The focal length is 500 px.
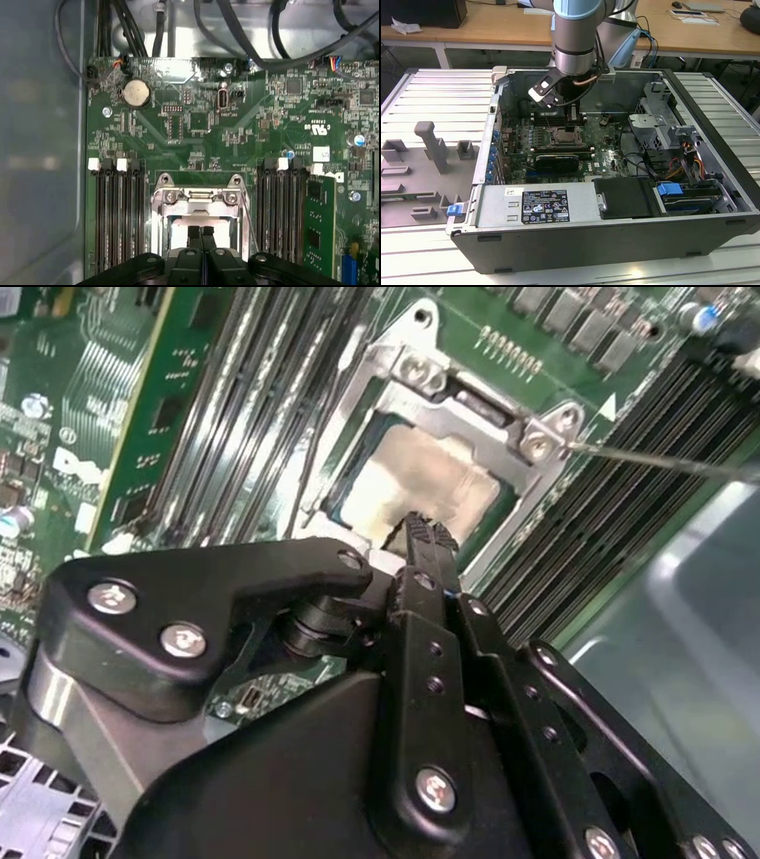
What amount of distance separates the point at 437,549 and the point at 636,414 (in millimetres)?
78

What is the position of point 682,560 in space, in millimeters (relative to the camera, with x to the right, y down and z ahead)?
(110, -5, 179)

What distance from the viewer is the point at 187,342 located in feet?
0.425

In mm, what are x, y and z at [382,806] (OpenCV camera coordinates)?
(0, 28, 60)

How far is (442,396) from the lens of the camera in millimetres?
153

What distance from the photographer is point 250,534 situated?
0.588ft

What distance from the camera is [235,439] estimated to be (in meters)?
0.161

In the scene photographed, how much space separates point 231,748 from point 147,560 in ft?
0.115

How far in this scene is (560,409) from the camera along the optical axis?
0.156 metres

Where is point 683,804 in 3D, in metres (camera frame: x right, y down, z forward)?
(0.054, 0.041, 0.086)

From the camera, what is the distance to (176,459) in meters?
0.161

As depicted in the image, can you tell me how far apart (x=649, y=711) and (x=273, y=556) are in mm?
135

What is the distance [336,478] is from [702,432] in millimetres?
120

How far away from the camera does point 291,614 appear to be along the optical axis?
0.107m

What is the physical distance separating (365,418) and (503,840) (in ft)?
0.411

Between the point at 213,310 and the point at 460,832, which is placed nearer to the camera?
the point at 460,832

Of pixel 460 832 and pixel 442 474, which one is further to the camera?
pixel 442 474

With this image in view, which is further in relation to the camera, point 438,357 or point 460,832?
point 438,357

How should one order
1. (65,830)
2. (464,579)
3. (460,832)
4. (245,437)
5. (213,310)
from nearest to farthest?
(460,832) → (213,310) → (245,437) → (464,579) → (65,830)

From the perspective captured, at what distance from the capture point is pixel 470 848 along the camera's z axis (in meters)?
0.064

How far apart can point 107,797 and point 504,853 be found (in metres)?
0.053

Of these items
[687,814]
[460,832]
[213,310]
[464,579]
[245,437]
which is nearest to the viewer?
[460,832]

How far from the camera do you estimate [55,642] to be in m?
0.066
